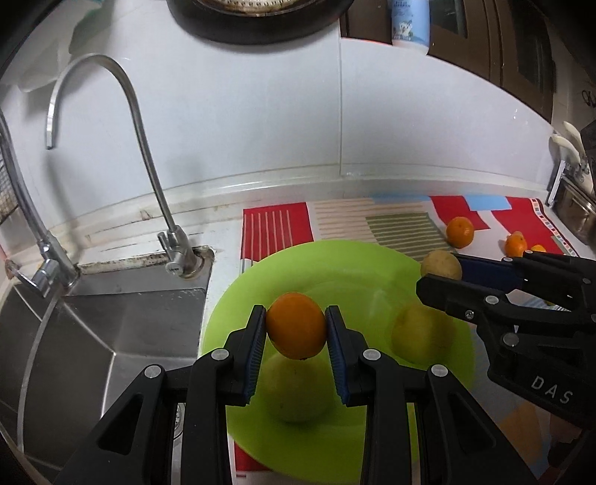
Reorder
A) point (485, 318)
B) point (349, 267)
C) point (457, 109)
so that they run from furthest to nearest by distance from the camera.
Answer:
1. point (457, 109)
2. point (349, 267)
3. point (485, 318)

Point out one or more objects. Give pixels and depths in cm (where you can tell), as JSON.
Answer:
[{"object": "steel sink", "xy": [93, 335]}, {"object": "lime-green plate", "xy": [346, 269], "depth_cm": 22.2}]

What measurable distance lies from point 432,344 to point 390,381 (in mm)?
89

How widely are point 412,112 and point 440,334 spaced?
0.299m

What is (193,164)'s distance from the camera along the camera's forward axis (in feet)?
0.915

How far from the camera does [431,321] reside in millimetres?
129

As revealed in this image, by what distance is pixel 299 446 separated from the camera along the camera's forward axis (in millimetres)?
106

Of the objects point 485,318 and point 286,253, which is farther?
point 286,253

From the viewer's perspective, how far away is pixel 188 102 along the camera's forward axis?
22.0 centimetres

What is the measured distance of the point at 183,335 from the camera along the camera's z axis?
0.691 feet

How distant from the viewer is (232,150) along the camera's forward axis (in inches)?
10.85

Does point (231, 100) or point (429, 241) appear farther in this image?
point (429, 241)

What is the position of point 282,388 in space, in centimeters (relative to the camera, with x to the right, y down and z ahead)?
(-0.7, 7.4, 11.1)

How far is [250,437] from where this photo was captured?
107 millimetres

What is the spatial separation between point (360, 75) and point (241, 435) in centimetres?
37.8

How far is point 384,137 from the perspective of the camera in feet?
0.926

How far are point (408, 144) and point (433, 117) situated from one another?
6.7 cm

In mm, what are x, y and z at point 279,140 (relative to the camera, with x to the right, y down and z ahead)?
(-20, -148, 276)
